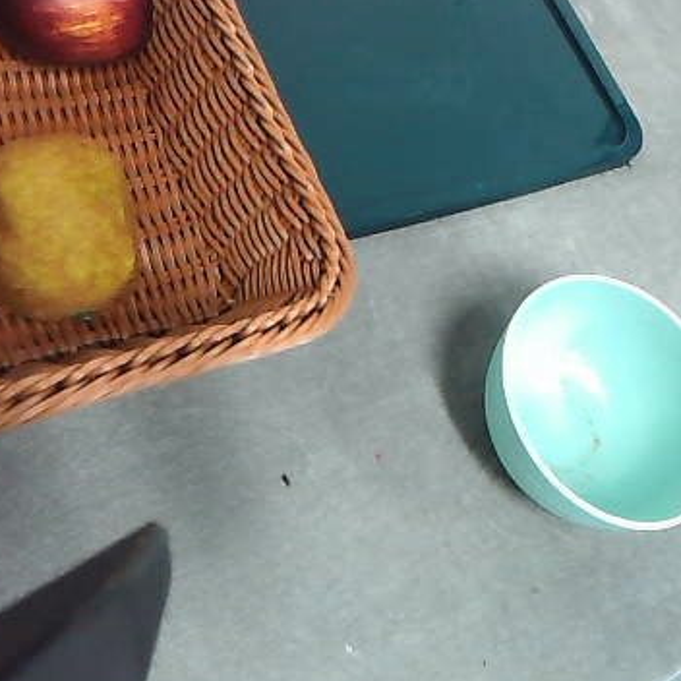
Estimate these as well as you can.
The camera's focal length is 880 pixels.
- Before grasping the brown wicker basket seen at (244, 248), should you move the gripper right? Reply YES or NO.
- NO.
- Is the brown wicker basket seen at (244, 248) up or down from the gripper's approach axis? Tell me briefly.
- It's down.
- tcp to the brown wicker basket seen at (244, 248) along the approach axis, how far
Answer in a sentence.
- Moving straight along its axis, the tool tip reaches the level of the brown wicker basket seen at (244, 248) after 26 cm.
